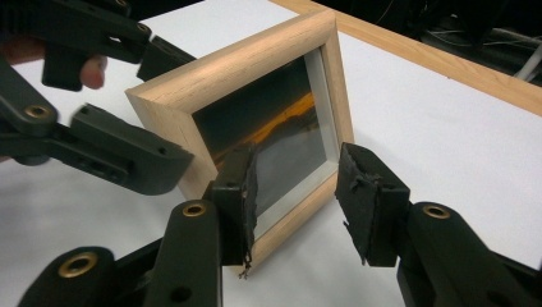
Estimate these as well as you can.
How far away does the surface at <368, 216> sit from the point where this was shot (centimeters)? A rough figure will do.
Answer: roughly 8 cm
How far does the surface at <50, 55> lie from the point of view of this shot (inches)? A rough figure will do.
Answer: roughly 5 in
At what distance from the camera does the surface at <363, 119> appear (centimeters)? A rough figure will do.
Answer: roughly 27 cm
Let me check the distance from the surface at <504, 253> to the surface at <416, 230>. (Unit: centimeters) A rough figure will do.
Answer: roughly 18 cm
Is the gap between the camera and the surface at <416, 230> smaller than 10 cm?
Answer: yes
